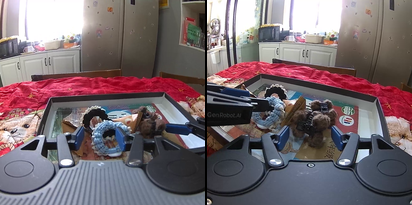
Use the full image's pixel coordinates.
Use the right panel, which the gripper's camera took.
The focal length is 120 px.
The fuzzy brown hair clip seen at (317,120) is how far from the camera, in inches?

~6.1 in

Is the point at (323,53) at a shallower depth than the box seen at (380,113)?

no

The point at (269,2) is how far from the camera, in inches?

~61.7 in

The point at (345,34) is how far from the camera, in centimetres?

~101.1 cm

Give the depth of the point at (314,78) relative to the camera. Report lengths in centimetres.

~40.1 cm

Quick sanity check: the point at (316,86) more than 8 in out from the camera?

yes

